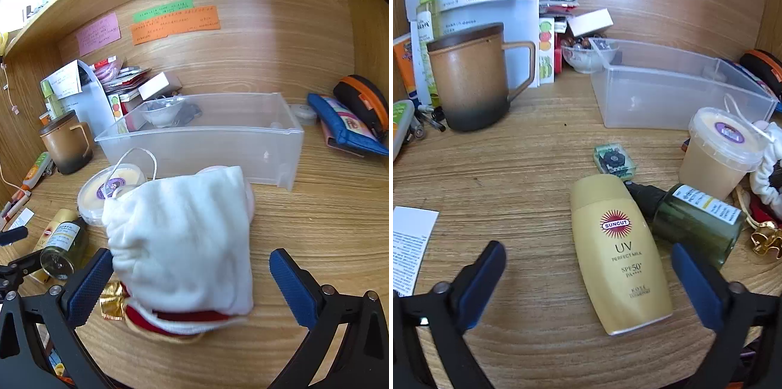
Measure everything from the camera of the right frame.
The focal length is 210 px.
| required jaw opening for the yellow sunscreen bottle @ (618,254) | 4.3 centimetres. |
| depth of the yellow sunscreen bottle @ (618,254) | 10.0 centimetres. |
